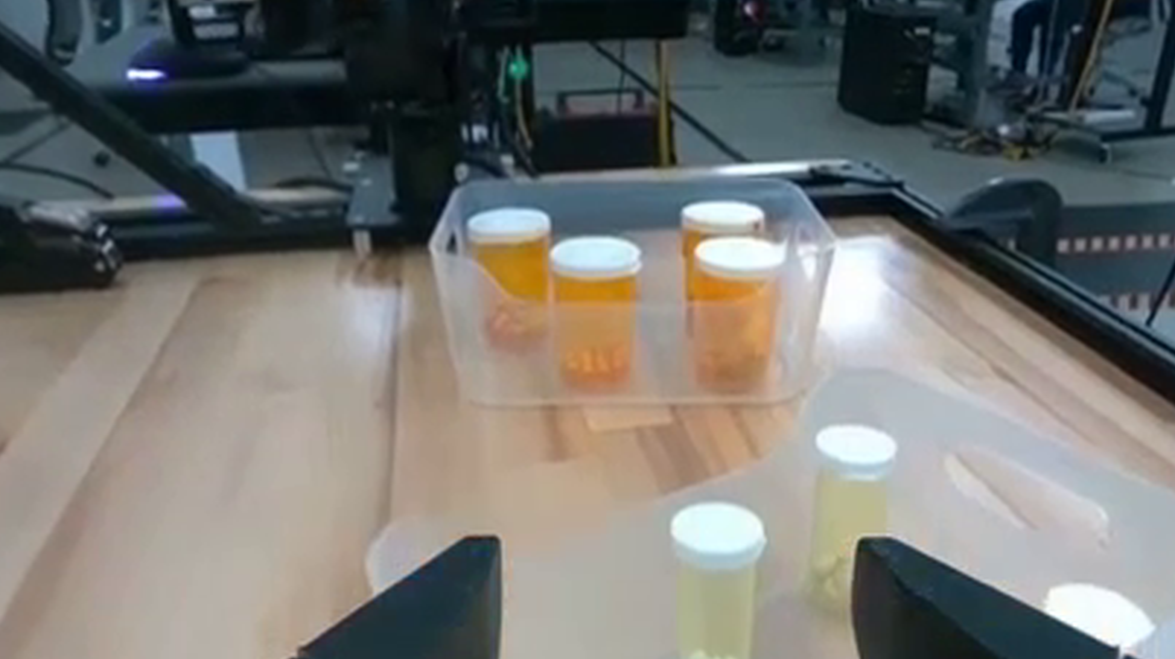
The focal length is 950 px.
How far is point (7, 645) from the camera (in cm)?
32.9
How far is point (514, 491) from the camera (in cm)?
42.0
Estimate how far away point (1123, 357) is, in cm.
52.7
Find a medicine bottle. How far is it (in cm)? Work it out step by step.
Position in the image: (718, 537)
Endpoints: (680, 590), (756, 590)
Size in the image = 756 − 680 = 76 px
True size ≈ 2.2 cm
Distance = focal length × true size / size in the image = 950 × 2.2 / 76 = 27.5 cm
